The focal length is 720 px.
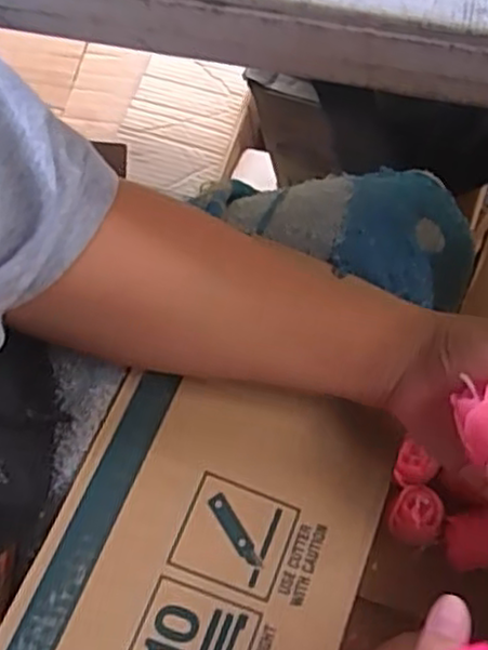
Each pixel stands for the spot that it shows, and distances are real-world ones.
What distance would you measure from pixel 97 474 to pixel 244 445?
0.073 metres

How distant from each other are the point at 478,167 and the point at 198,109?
395mm

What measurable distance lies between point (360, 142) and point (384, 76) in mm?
357

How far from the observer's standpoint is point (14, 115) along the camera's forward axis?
0.299 metres

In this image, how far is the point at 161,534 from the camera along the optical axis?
388 mm

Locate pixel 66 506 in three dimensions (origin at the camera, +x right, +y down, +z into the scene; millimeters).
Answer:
(-82, 84, 389)

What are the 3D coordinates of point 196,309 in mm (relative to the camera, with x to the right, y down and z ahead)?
(-21, -10, 355)

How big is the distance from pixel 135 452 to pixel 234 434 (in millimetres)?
50

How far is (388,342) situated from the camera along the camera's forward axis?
358 mm

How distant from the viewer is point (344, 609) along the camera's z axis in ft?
1.285

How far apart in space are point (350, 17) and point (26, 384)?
237 millimetres

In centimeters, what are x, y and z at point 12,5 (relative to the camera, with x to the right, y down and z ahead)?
(-10.2, -14.5, 32.6)

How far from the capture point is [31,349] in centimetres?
39.5

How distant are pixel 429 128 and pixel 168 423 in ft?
1.167

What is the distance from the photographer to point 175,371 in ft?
1.261

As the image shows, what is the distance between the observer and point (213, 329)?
358mm

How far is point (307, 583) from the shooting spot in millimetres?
391

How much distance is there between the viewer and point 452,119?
575 mm
